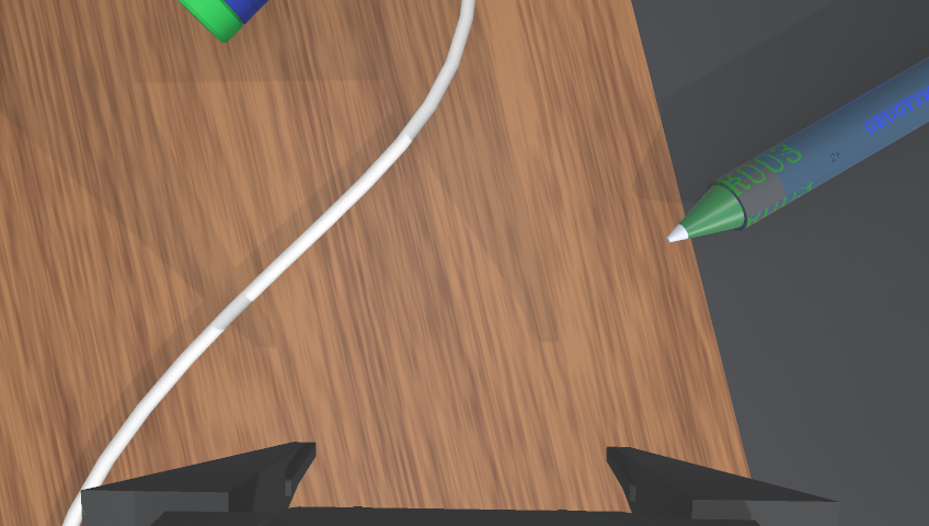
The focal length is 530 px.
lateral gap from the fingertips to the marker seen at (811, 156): 0.097 metres right
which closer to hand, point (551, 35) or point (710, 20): Point (551, 35)
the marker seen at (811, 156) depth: 0.148 metres
